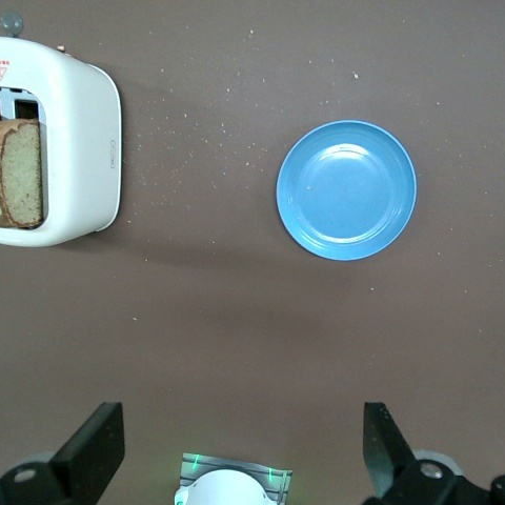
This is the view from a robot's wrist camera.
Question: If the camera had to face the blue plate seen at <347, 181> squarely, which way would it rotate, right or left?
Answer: right

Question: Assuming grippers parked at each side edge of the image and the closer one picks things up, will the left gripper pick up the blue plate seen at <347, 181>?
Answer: no

